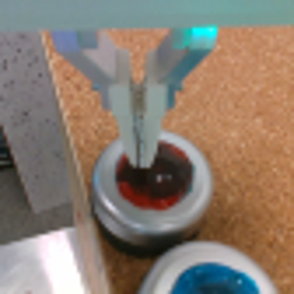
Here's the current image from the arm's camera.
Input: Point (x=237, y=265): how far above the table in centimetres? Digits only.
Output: 3.7
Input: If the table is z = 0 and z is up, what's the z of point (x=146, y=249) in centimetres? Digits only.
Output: 1.7
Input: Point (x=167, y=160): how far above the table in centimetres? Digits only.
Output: 4.7
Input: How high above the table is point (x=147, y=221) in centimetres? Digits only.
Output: 3.5
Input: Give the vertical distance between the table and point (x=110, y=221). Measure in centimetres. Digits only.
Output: 2.6
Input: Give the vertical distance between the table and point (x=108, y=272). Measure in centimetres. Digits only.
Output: 0.0
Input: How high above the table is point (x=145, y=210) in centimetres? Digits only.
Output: 3.7
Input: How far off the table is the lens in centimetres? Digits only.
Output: 20.4
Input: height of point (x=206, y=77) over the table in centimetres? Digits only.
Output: 0.0
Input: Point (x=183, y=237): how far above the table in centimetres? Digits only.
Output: 2.3
